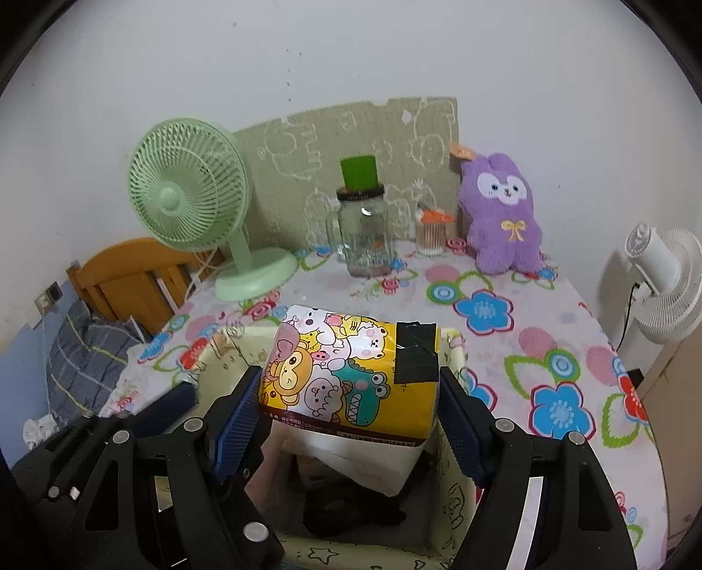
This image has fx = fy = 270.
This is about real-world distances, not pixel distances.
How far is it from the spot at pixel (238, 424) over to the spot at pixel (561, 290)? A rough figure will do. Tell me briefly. Just about 43 centimeters.
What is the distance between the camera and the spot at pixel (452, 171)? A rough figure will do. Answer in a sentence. I'd estimate 43 centimeters.
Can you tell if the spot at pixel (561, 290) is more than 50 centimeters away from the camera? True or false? false
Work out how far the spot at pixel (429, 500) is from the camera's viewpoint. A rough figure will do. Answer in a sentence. That's 15 centimeters.
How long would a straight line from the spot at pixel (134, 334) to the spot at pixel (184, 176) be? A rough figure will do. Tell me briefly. Estimated: 76 centimeters.
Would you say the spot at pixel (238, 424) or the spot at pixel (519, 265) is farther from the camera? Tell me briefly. Looks like the spot at pixel (519, 265).
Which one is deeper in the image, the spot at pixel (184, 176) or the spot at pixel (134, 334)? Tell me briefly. Probably the spot at pixel (134, 334).
